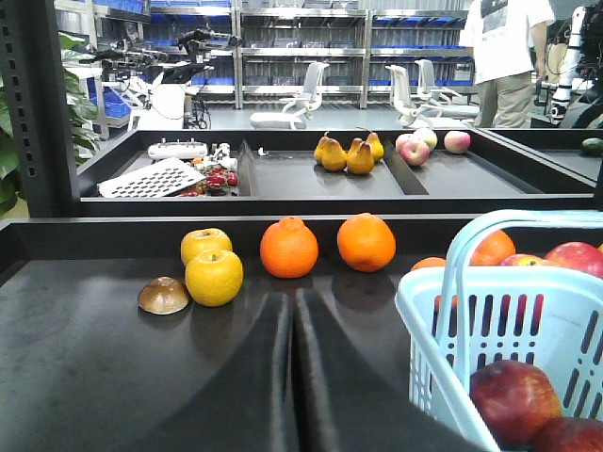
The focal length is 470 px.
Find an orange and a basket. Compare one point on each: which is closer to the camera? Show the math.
Orange: pixel (365, 237), depth ≈ 72.3 cm
Basket: pixel (503, 300), depth ≈ 44.9 cm
Comparison: 44.9 < 72.3
Closer to the camera: basket
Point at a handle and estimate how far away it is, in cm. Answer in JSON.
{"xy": [484, 225], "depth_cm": 30.7}
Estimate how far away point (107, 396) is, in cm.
48.6
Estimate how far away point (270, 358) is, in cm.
8.6
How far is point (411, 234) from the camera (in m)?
0.817
